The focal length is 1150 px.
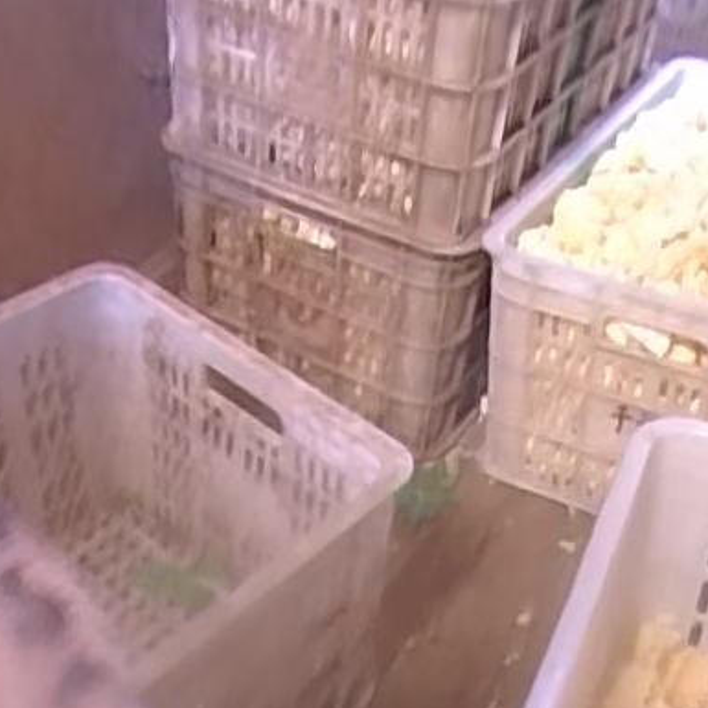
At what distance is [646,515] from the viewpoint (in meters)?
0.82

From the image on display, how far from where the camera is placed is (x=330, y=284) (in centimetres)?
120.3

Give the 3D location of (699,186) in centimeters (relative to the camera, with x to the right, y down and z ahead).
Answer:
(35.0, -16.8, 117.3)

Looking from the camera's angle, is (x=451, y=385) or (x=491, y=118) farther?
(x=451, y=385)

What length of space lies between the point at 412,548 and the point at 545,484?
15.5 centimetres

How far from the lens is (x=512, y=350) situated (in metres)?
1.14

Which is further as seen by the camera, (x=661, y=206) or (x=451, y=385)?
(x=451, y=385)

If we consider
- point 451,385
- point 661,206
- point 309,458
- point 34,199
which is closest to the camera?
point 309,458

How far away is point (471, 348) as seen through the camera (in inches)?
48.18

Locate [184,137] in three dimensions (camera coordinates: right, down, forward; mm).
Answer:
(-178, -227, 1229)

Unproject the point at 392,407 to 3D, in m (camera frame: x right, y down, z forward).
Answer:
(0.042, 0.058, 1.243)

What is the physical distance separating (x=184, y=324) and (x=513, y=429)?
0.39m

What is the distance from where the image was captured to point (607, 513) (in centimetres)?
69.0

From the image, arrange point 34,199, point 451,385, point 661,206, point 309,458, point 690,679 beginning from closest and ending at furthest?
1. point 690,679
2. point 309,458
3. point 661,206
4. point 451,385
5. point 34,199

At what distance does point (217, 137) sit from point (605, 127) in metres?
0.42

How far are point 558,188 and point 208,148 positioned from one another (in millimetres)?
363

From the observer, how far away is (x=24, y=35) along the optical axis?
108.4 cm

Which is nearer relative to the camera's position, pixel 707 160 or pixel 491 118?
pixel 491 118

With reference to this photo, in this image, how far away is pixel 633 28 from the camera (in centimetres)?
120.1

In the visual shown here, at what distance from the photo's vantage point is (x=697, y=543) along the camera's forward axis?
821 millimetres

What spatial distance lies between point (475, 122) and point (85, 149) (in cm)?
56.8

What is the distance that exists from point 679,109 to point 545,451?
403 millimetres

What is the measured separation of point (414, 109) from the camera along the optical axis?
1.02 m
